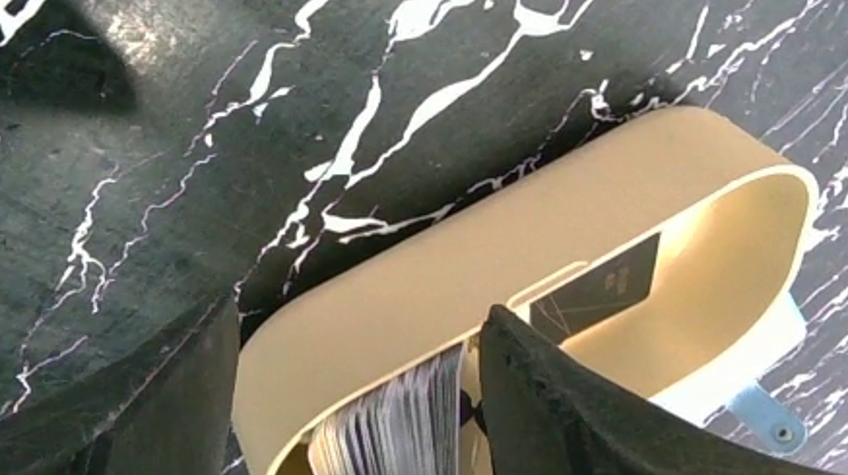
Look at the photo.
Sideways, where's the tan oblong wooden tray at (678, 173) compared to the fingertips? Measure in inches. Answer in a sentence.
The off-center distance of the tan oblong wooden tray at (678, 173) from the gripper centerline is 3.4 in right.
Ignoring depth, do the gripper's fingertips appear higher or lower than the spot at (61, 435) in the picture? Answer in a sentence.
In the picture, the gripper's fingertips appear higher than the spot at (61, 435).
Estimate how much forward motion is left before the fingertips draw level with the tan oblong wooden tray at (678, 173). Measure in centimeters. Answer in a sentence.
In the pointing direction, the distance still to close between the jaws and the tan oblong wooden tray at (678, 173) is 6.2 cm.
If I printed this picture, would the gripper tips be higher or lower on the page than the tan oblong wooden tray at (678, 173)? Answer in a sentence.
In the picture, the gripper tips appear lower than the tan oblong wooden tray at (678, 173).
